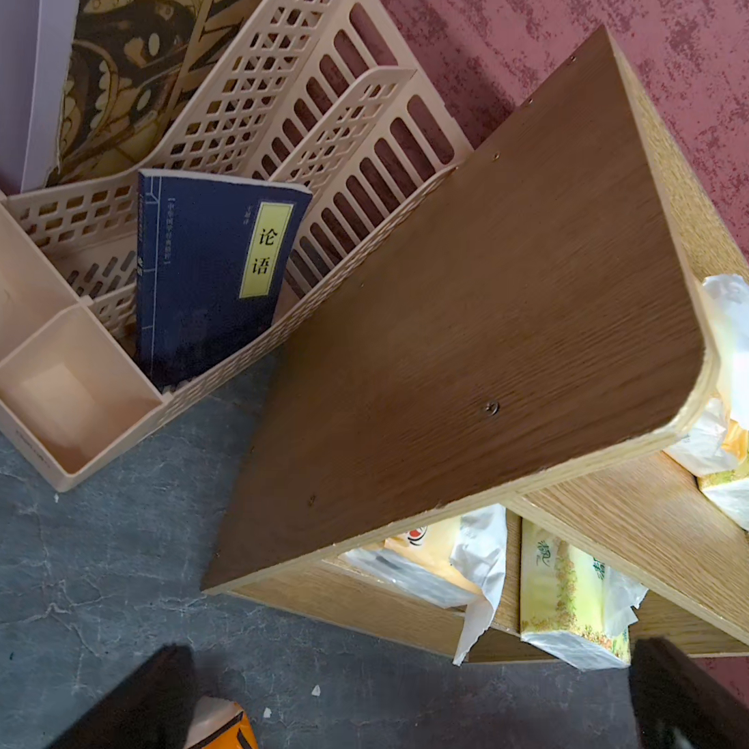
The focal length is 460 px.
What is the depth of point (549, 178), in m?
0.243
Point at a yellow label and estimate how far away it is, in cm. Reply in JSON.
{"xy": [276, 212], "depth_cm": 38.2}
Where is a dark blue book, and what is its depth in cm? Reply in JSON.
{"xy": [216, 226], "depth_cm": 35.6}
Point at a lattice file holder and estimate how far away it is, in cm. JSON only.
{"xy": [7, 280], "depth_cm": 34.1}
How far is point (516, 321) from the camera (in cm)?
21.3
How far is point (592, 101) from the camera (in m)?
0.245
